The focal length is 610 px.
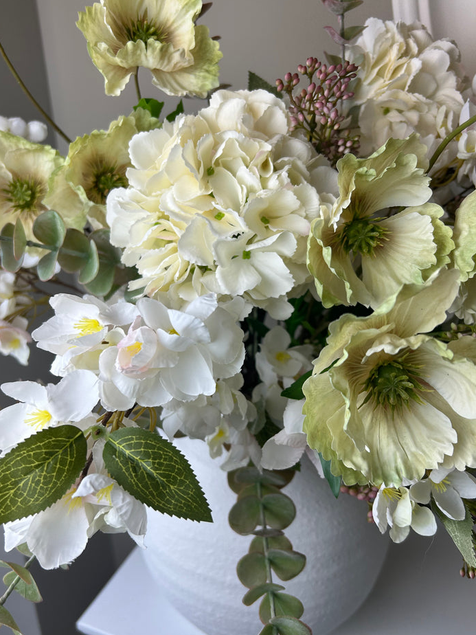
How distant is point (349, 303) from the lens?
35cm

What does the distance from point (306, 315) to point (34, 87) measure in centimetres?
55

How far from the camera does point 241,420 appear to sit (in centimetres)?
44

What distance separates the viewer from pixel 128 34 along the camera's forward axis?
45 centimetres

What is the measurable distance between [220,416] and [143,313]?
0.13 meters

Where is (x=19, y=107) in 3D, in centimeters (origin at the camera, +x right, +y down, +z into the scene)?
(-30, -28, 83)

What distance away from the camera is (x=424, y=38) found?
0.47 meters

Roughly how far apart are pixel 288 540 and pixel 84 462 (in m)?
0.20

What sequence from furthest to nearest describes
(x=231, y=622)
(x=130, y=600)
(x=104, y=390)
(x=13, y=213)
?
(x=130, y=600), (x=231, y=622), (x=13, y=213), (x=104, y=390)

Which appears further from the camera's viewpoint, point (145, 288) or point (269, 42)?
point (269, 42)

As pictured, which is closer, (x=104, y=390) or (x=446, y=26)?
(x=104, y=390)

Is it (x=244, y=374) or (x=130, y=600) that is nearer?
(x=244, y=374)

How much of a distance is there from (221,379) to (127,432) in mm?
72

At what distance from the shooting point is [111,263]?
1.50ft

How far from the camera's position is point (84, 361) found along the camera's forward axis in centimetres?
34

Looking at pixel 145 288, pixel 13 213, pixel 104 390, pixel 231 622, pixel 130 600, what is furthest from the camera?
pixel 130 600

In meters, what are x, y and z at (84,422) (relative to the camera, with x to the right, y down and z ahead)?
(-0.09, 0.06, 0.37)

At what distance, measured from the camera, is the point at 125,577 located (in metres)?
0.76

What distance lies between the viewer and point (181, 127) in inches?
14.6

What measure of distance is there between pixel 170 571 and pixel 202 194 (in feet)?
1.27

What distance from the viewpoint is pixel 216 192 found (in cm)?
37

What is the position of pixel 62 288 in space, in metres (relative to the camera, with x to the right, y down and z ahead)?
(-0.25, -0.04, 0.87)

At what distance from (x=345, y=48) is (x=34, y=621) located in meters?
0.93
